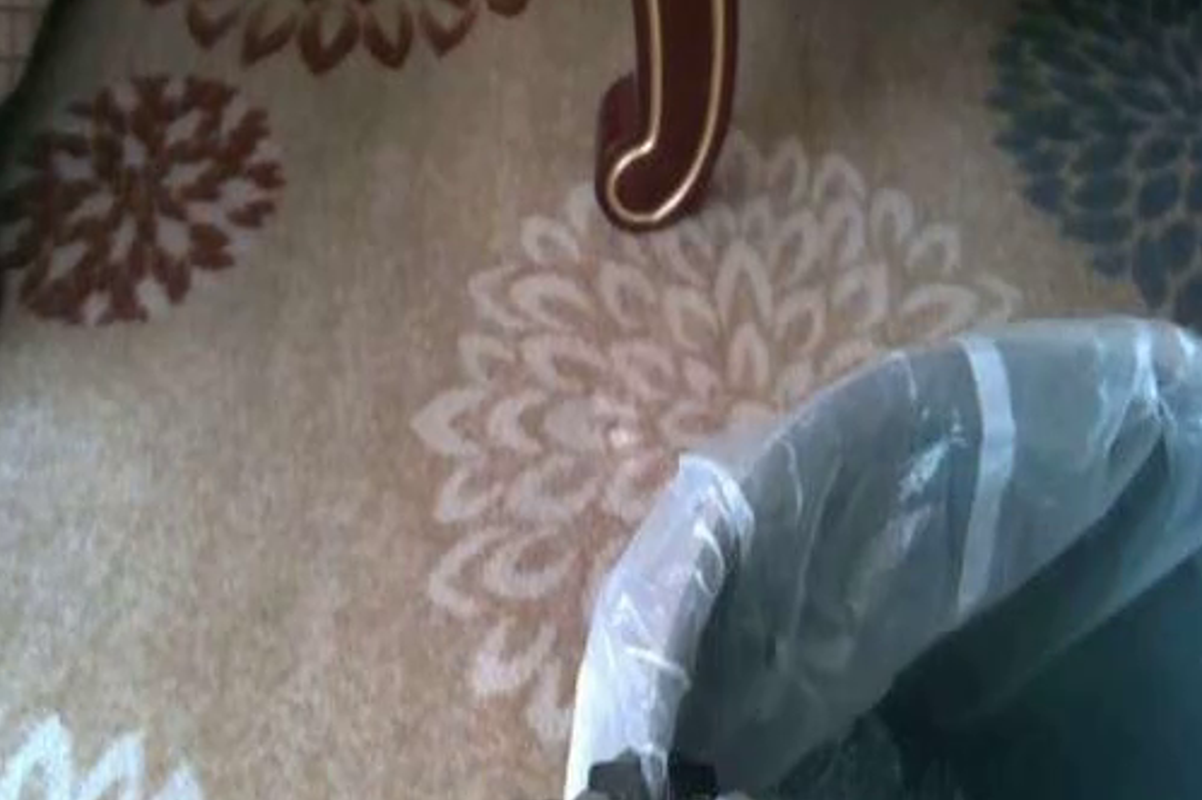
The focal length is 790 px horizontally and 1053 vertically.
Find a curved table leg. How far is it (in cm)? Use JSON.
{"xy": [663, 83], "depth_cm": 57.5}
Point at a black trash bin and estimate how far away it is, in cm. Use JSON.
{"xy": [962, 565], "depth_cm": 24.8}
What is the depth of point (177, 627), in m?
0.51
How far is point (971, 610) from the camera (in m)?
0.25
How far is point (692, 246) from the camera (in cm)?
63.0
